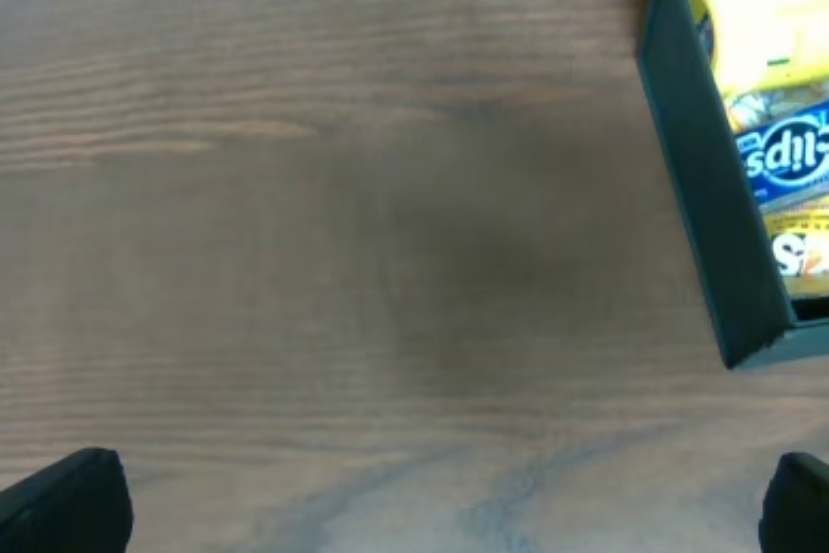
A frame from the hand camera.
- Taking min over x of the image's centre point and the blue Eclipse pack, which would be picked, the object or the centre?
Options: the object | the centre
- the centre
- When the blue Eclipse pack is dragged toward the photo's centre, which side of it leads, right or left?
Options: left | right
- left
